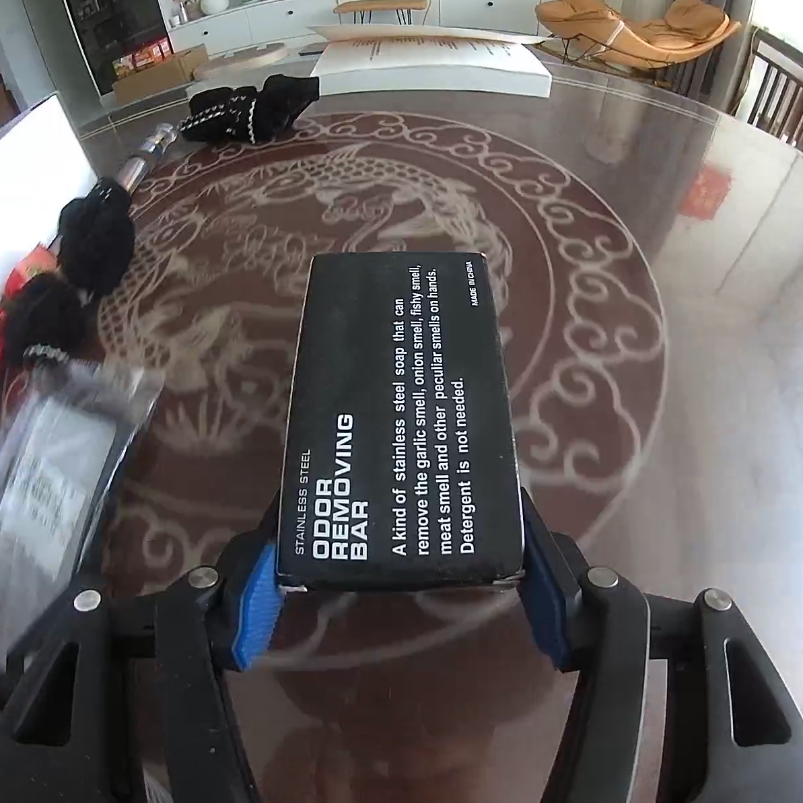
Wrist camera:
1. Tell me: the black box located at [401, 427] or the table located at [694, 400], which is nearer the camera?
The black box
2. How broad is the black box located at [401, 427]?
5.7 centimetres
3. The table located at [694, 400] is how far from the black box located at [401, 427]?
12.4 centimetres
